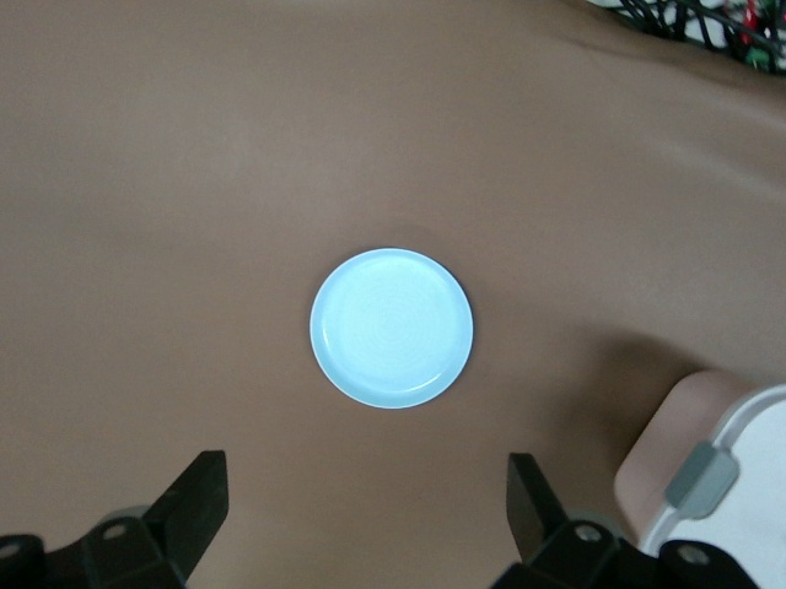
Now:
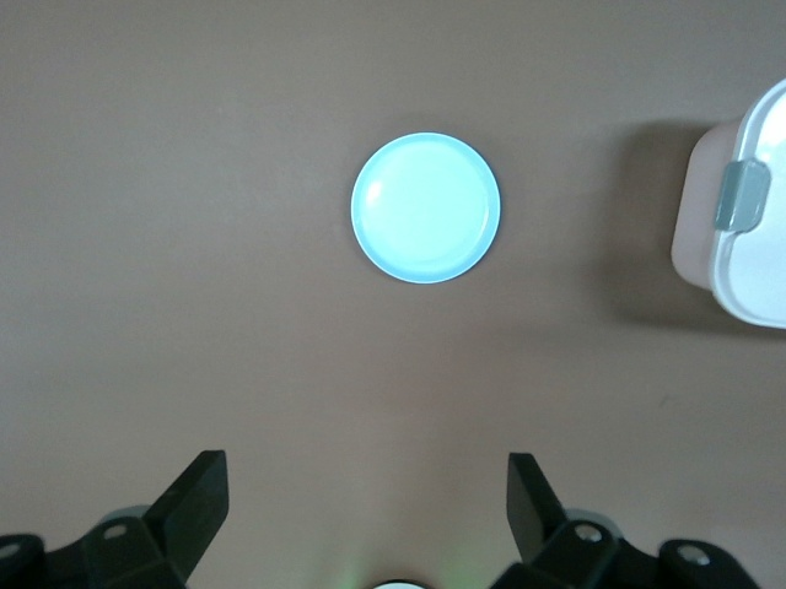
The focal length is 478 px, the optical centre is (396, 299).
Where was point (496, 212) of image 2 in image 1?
[464, 358]
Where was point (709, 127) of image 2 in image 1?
[701, 367]
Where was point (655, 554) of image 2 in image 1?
on the gripper
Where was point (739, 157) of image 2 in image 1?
[715, 442]
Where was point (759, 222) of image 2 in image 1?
[711, 514]
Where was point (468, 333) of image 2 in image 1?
[386, 466]
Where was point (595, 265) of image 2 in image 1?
[539, 451]
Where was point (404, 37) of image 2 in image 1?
[439, 150]
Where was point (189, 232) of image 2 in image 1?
[141, 250]
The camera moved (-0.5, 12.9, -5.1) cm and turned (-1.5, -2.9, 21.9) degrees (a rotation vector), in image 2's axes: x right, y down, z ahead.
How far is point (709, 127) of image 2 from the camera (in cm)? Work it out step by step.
In image 1: (701, 367)
Lens distortion: small
With the camera's turn undone = (701, 367) rotated by (1.5, 2.9, -21.9) degrees = (737, 229)
Disparity in y = 229 - 127 = 102 px
Pixels from centre = 229 - 299 = -70 px
Depth = (focal length × move down - pixels from centre × move ahead) / disparity = (478 × 12.9 - (-70) × (-5.1)) / 102 = (6166.2 - 357) / 102 = 5809.2 / 102 = 57.0 cm
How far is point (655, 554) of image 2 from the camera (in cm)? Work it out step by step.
In image 1: it moves with the camera, so can't triangulate
Depth ≈ 65.1 cm
